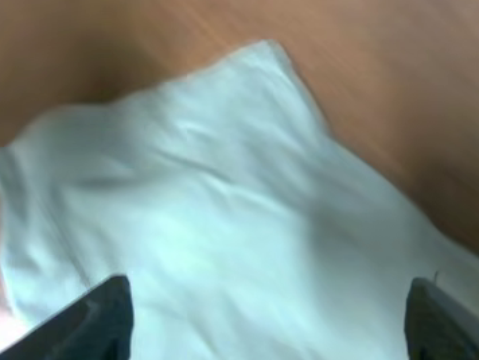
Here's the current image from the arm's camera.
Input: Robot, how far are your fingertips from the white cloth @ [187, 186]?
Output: ~22.4 cm
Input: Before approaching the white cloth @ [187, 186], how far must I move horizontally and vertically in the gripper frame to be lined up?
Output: left 5.9 cm / down 8.2 cm
